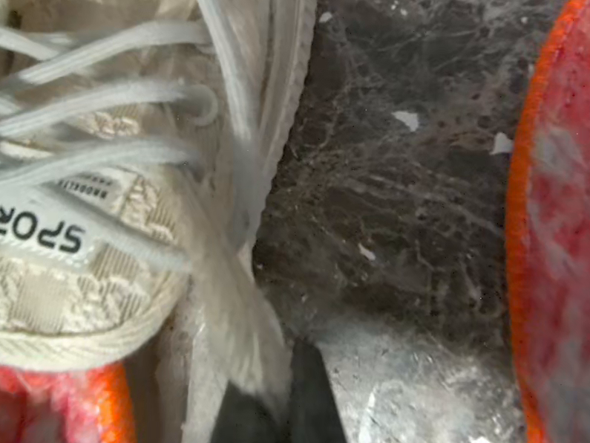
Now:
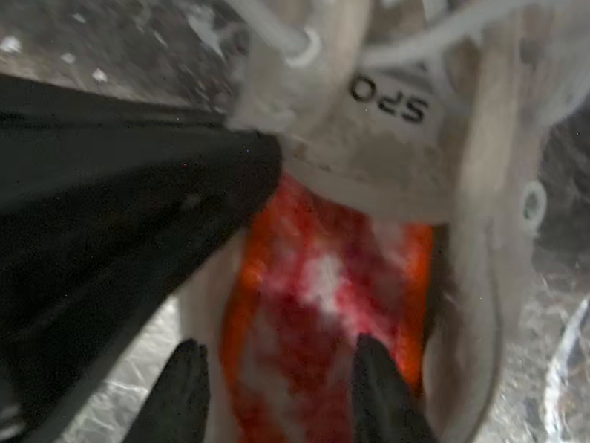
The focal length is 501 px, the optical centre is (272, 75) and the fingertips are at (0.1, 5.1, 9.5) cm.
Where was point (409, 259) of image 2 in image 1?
[101, 405]
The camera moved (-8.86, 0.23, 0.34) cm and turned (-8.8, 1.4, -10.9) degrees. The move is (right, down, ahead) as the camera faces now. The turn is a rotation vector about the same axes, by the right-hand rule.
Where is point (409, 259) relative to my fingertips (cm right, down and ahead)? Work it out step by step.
Match in image 1: (101, 405)
Lens distortion: small
Corrected for the turn = (101, 405) rotated by (8.8, -1.4, 10.9) degrees = (53, 272)
Parallax in x = 53 - 409 = -356 px
Pixels from centre = 53 - 272 = -219 px
Depth = (focal length * move right - pixels from centre * move ahead) / parallax = (501 * (-8.86) - (-219) * 0.34) / (-356) = (-4438.86 - (-74.46)) / (-356) = -4364.4 / (-356) = 12.3 cm
Right of the camera: about 3.4 cm
Down from the camera: about 4.2 cm
From the fingertips = (right, down, depth) - fingertips = (3.4, 4.2, 12.3) - (0.1, 5.1, 9.5) = (3.3, -0.9, 2.8) cm
Would closing now pinch that exact spot? no
